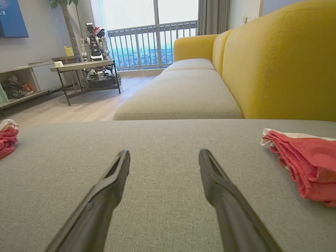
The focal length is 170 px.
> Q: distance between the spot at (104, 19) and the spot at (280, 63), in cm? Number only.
435.6
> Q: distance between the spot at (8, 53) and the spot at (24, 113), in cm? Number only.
97.1
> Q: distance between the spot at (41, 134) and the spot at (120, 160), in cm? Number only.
53.5
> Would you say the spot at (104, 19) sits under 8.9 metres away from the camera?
yep
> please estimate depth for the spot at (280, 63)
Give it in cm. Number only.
55.5
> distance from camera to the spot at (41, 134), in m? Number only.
0.498
